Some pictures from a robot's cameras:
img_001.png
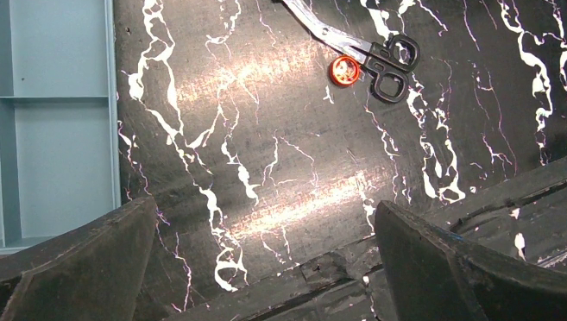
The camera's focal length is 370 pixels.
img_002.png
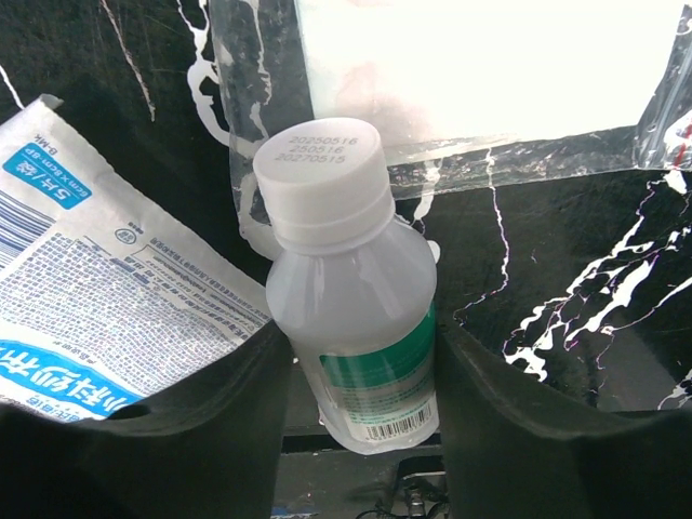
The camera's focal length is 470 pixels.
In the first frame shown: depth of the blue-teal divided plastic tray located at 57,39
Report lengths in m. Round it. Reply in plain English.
0.28 metres, roughly.
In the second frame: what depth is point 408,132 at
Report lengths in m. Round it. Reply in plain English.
About 0.12 metres from the camera.
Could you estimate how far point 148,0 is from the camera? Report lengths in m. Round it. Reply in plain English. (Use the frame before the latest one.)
About 0.29 metres.
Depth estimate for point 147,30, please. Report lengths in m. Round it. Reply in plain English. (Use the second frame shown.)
I'd say 0.11 metres.
